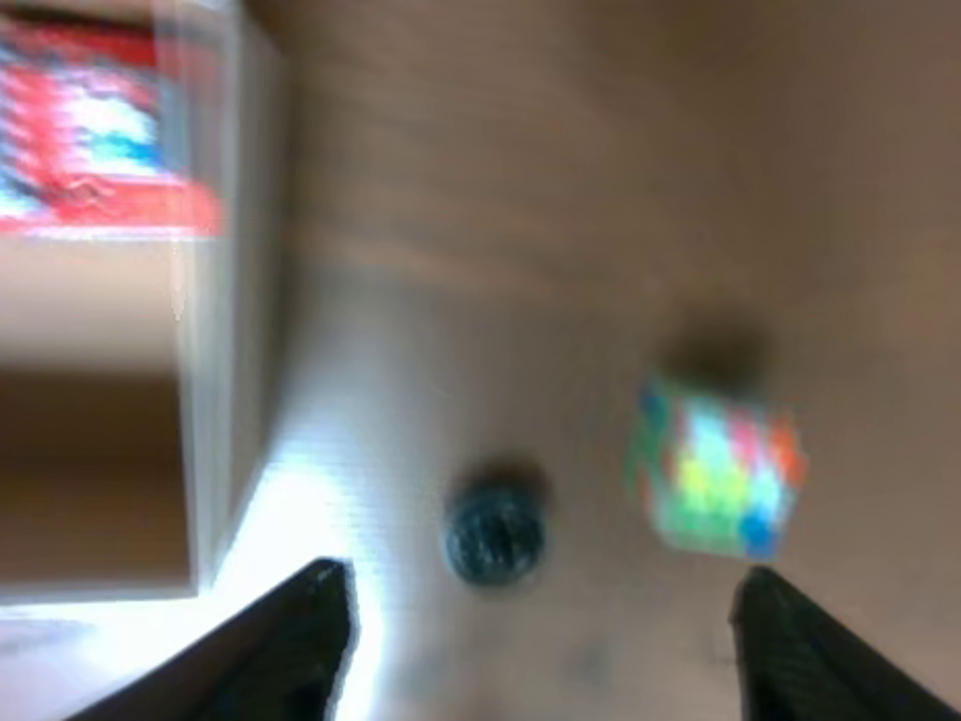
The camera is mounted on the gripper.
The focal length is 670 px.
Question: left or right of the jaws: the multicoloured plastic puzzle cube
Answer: Right.

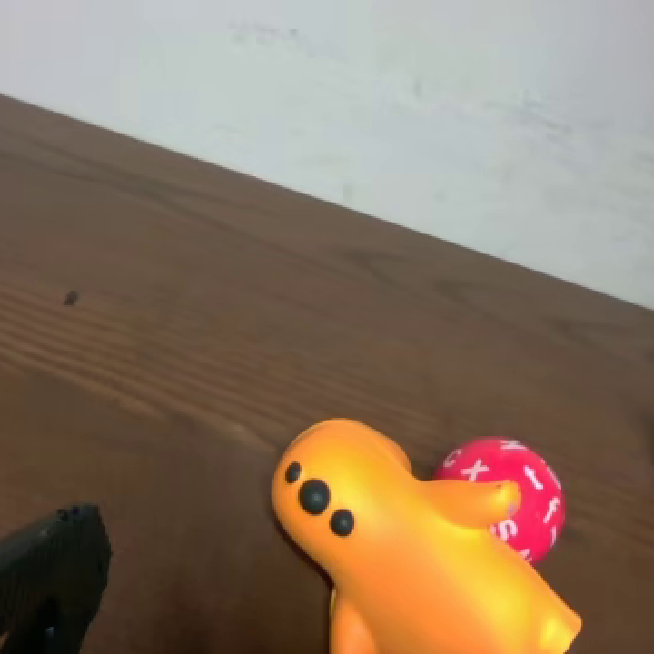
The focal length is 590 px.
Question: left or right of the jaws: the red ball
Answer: Right.

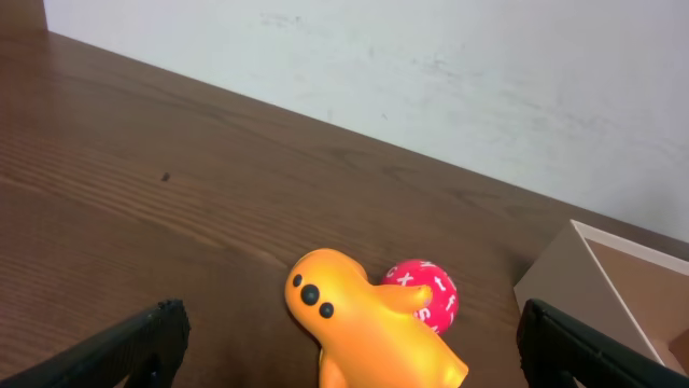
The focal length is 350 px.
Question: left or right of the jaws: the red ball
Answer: Right.

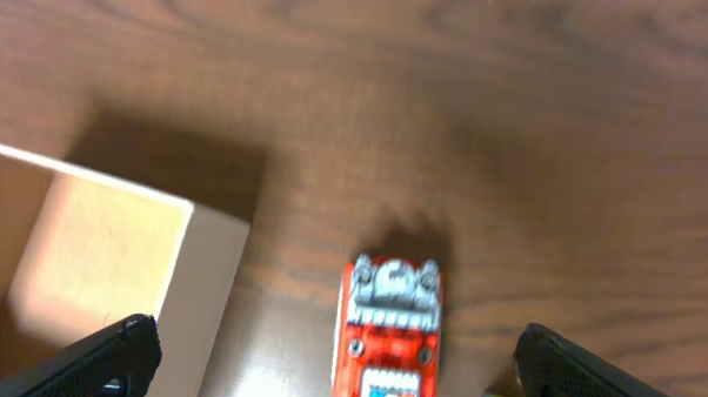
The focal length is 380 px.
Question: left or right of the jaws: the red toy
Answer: Right.

